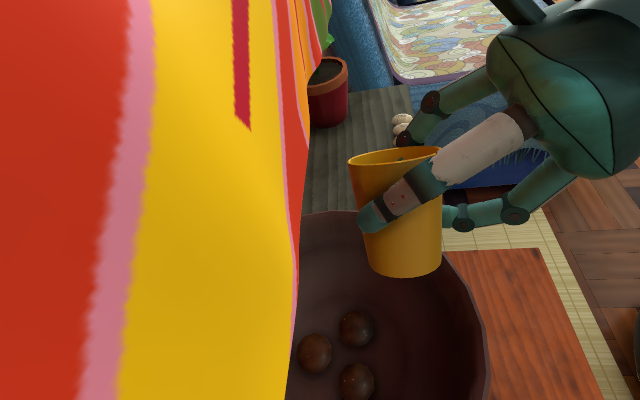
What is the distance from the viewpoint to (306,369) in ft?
1.042

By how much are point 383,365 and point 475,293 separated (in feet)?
1.504

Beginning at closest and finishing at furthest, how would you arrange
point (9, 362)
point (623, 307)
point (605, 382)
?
point (9, 362) < point (605, 382) < point (623, 307)

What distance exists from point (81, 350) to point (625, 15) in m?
0.187

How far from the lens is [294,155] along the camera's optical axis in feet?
0.373

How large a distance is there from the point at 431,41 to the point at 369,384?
3.036 feet

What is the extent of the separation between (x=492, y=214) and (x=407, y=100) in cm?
43.3

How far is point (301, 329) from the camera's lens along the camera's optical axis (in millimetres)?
357

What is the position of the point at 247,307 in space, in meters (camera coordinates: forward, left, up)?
(0.064, 0.015, -0.022)

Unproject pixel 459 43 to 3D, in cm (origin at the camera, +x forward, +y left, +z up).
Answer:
(86.5, -39.1, 43.9)

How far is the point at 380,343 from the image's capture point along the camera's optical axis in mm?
328

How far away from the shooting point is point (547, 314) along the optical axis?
24.47 inches

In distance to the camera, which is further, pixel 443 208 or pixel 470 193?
pixel 470 193

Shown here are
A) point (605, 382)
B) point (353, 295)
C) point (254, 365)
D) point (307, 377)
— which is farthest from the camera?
point (605, 382)

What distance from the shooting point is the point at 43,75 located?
0.029 meters

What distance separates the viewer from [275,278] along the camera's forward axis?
7.8cm

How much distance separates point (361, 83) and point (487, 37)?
406mm

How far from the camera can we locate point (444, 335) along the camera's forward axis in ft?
0.931

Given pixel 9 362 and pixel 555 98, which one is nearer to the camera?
pixel 9 362

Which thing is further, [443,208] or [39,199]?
[443,208]

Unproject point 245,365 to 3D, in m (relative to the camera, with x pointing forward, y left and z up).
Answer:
(0.063, 0.015, -0.034)

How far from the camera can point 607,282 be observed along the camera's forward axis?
77.3cm

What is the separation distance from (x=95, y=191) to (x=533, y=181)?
0.237 m
